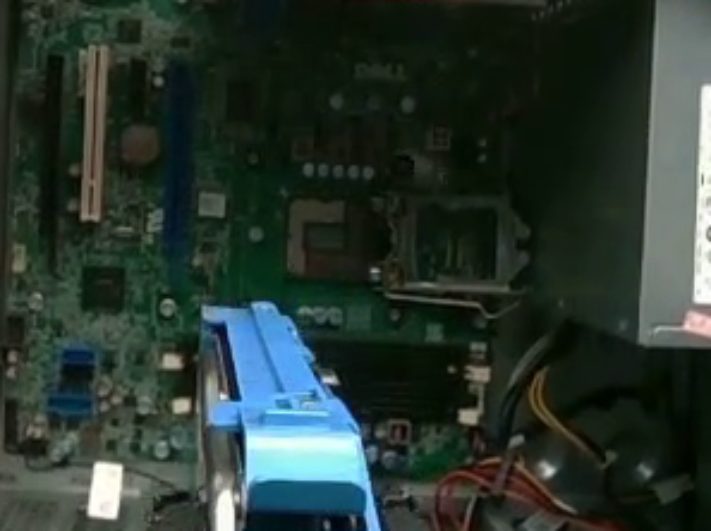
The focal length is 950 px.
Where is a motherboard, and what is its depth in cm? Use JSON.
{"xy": [257, 137], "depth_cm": 46.9}
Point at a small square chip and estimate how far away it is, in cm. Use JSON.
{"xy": [104, 281], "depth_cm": 46.8}
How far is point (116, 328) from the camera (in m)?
0.471
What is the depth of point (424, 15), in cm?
46.5
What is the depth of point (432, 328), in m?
0.473
